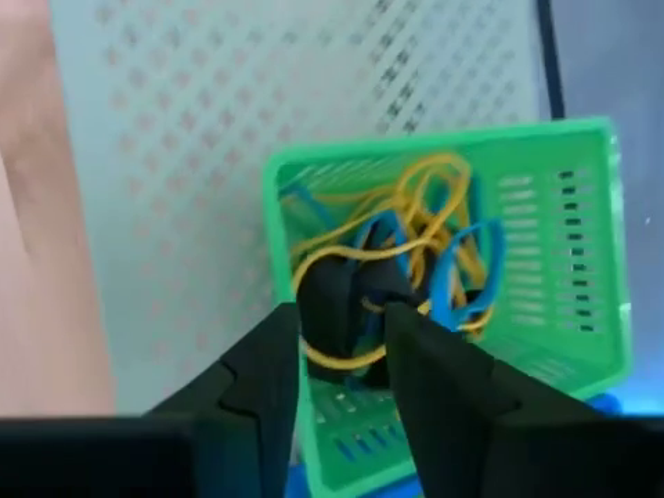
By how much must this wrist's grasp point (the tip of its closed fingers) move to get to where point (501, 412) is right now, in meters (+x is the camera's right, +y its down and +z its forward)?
(0.018, 0.003, -0.049)

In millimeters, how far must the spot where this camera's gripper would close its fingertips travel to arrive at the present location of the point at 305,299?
161

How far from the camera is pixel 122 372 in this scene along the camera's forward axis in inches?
11.81

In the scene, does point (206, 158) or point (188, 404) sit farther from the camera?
point (206, 158)

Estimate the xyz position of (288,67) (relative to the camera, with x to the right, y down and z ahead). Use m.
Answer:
(-0.034, -0.140, 0.343)

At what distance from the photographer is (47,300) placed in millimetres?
279

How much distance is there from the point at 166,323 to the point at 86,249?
73mm

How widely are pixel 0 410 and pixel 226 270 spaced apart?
0.167 metres

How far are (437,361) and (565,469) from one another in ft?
0.100

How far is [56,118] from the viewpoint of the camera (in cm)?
27.7

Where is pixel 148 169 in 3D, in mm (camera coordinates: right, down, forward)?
(-127, -55, 303)

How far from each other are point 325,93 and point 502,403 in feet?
1.082

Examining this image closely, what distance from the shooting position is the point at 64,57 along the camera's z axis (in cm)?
27.8

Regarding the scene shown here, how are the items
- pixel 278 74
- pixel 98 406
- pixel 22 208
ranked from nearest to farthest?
pixel 22 208 → pixel 98 406 → pixel 278 74

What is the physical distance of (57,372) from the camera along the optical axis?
283mm

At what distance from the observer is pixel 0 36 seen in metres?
0.262

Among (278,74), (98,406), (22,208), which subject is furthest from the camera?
(278,74)

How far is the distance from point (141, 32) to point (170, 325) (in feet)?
0.666

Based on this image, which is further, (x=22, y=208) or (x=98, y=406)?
(x=98, y=406)

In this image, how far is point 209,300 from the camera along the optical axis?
324 mm

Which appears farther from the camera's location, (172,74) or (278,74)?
(278,74)

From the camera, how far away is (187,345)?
318 mm

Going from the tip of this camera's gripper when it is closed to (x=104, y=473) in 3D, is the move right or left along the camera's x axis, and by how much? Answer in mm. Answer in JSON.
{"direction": "left", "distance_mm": 21}

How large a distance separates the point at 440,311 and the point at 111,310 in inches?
8.50

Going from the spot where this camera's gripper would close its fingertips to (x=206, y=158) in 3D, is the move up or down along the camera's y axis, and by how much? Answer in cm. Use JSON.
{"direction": "up", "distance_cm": 8.4}

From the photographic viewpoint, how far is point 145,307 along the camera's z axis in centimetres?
30.5

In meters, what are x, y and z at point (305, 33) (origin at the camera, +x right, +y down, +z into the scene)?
(-0.021, -0.167, 0.347)
